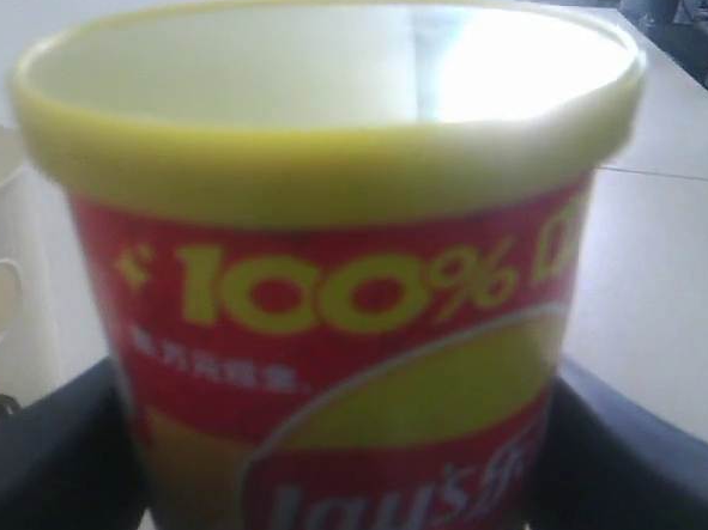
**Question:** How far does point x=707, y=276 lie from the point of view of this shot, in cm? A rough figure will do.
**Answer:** About 41 centimetres from the camera.

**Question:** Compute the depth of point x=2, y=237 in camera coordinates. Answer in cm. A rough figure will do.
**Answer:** Estimated at 18 centimetres.

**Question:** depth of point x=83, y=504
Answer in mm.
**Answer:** It's about 77 millimetres away.

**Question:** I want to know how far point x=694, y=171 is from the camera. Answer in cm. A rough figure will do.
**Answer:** 58 centimetres.

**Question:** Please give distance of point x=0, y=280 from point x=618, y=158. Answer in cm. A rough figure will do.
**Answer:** Roughly 59 centimetres.

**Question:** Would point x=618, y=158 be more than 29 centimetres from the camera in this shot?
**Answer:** Yes

